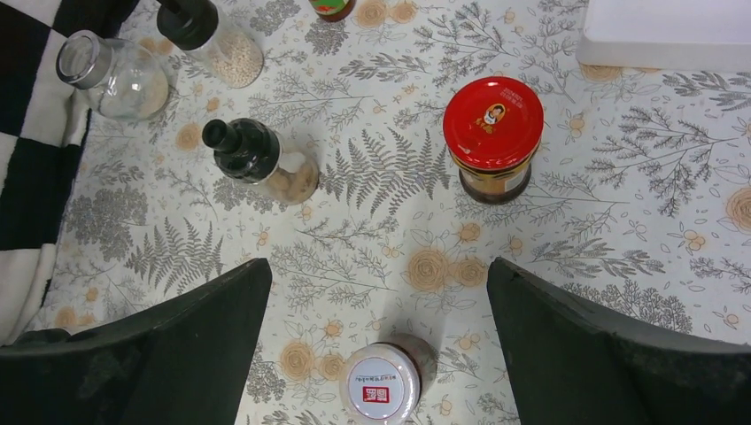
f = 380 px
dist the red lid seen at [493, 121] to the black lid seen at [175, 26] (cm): 35.6
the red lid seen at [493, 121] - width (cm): 6.4
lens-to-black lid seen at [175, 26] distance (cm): 40.2
